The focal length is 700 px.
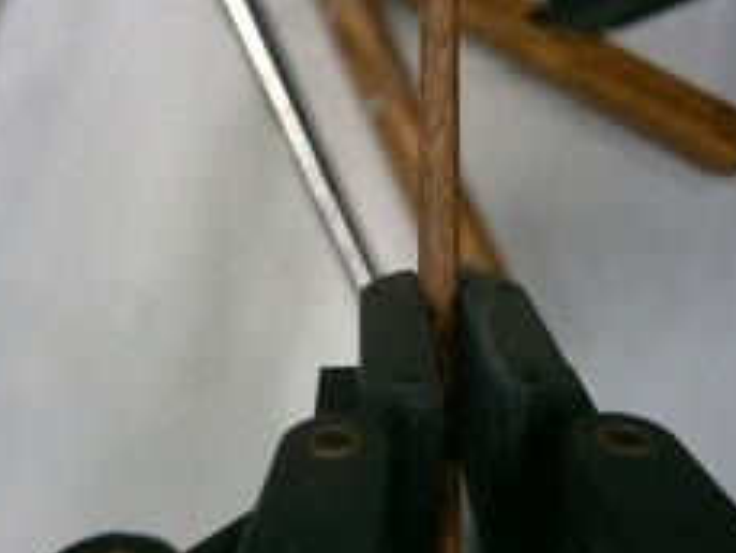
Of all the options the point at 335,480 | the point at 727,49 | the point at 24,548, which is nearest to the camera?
the point at 335,480

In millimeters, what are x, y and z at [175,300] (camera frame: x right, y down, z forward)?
(-46, 6, 168)

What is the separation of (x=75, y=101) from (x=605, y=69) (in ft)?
0.426

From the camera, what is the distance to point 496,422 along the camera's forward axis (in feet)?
0.261

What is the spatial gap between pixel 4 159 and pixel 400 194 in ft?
0.321

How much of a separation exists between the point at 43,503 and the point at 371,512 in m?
0.128

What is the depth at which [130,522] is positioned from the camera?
6.29 inches

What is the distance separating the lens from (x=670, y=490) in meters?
0.062

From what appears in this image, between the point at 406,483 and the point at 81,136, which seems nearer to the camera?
the point at 406,483

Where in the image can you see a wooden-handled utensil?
(573, 46)

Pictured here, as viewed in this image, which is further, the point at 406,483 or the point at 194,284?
the point at 194,284

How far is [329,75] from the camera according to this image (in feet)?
0.581

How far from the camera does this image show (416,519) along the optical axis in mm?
78

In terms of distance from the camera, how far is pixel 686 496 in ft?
0.202

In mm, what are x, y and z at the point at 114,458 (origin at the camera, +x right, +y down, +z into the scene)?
(-59, 42, 162)

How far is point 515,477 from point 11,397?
133 mm

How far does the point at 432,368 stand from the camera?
0.271 feet

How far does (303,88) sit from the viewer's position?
17.7cm
